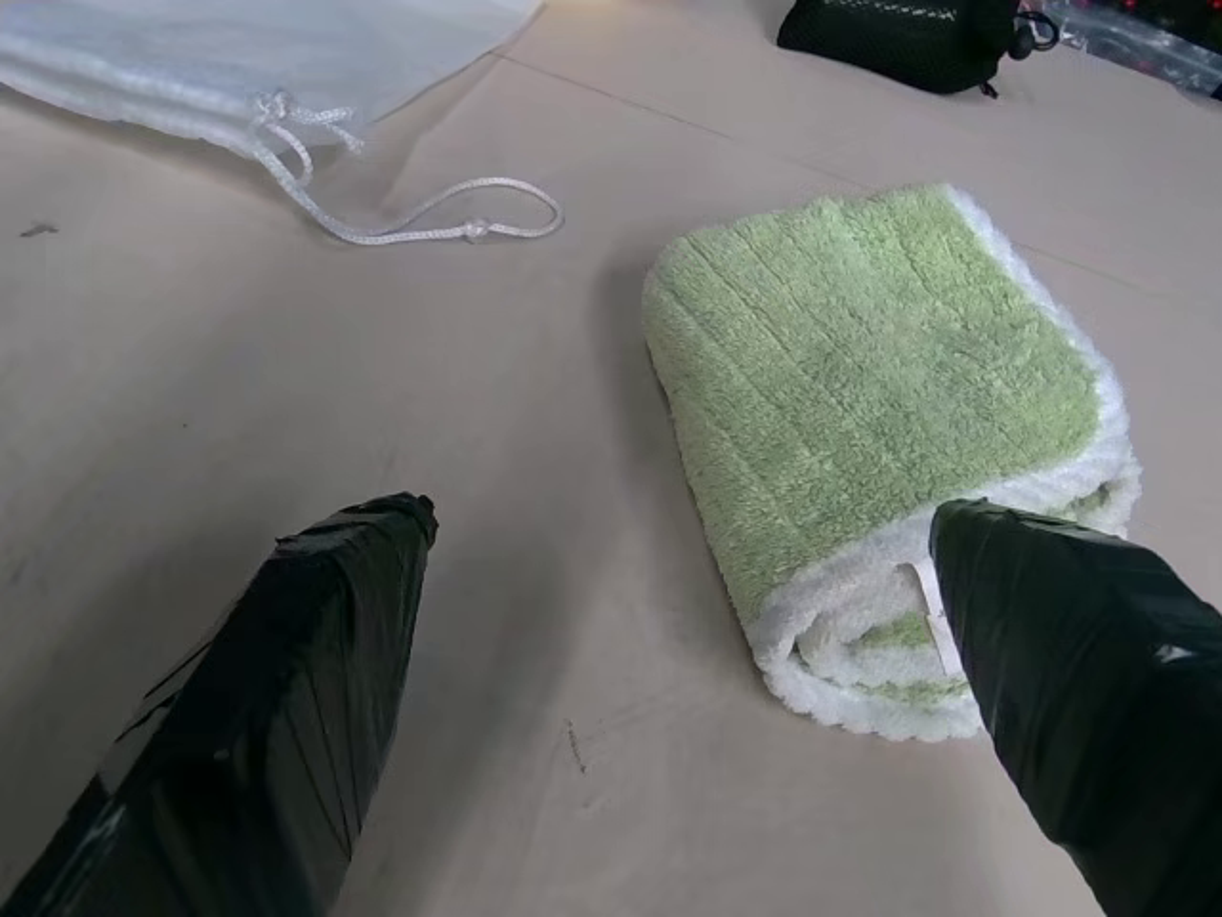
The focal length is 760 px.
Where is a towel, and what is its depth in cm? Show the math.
Location: (867, 363)
Endpoints: (703, 522), (1122, 396)
Apparent size = sqrt((1122 - 703)**2 + (522 - 396)**2) = 438 px
True size ~ 9.9 cm
Distance = focal length * true size / apparent size = 760 * 9.9 / 438 = 17.2 cm
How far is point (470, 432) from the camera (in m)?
0.185
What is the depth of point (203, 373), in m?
0.178
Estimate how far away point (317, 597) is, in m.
0.068
